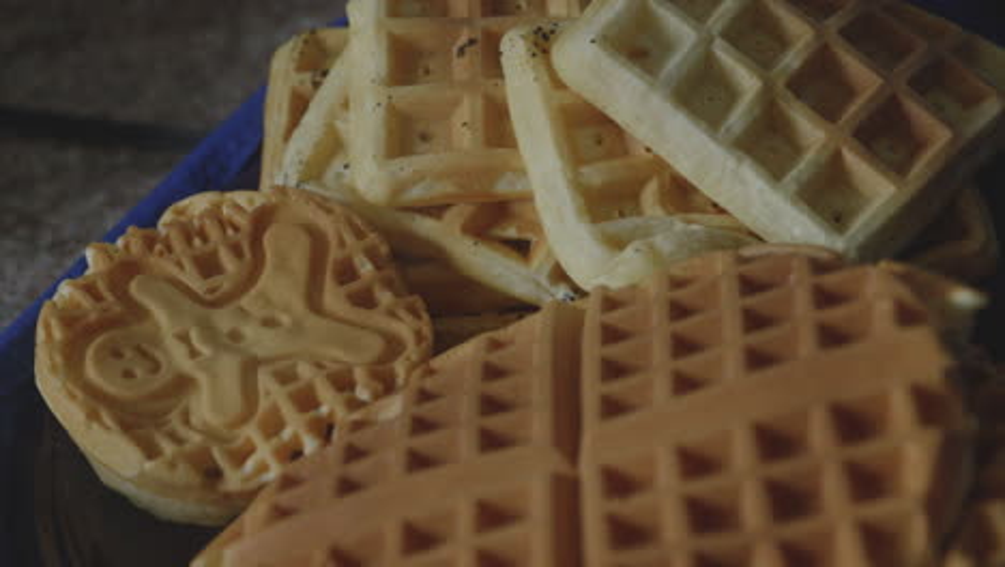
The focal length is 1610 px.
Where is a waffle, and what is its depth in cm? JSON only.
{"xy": [226, 349], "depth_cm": 40.9}
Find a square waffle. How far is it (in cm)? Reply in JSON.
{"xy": [426, 228], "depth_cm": 45.3}
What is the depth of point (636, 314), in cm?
38.4
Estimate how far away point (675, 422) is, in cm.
35.2
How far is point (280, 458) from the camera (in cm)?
39.4
